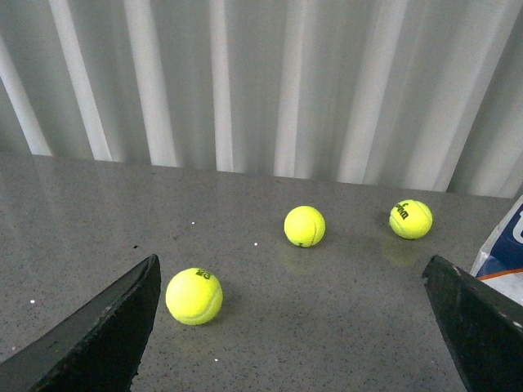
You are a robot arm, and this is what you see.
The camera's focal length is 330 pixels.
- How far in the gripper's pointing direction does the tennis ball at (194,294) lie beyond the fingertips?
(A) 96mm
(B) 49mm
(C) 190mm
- C
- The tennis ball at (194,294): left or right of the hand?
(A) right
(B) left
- B
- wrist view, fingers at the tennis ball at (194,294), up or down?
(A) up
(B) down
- B
